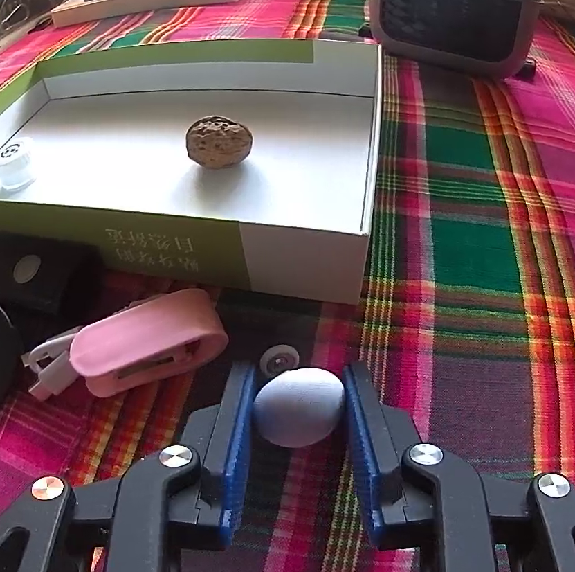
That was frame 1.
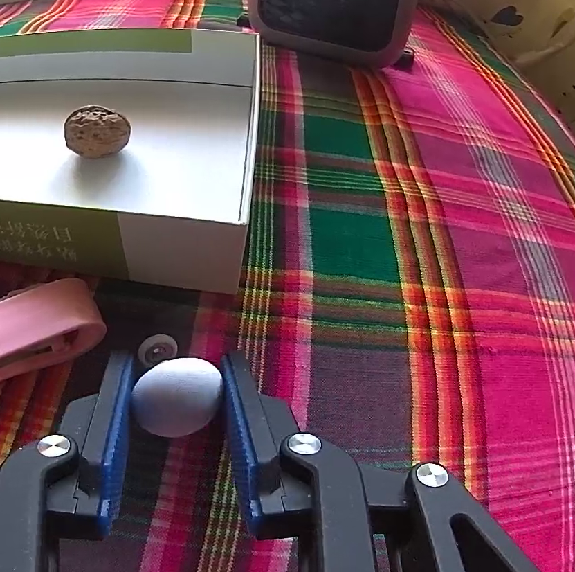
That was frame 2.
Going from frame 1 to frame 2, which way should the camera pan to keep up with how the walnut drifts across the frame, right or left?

Left

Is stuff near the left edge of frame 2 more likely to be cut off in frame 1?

No

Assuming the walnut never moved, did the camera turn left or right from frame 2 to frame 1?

Left

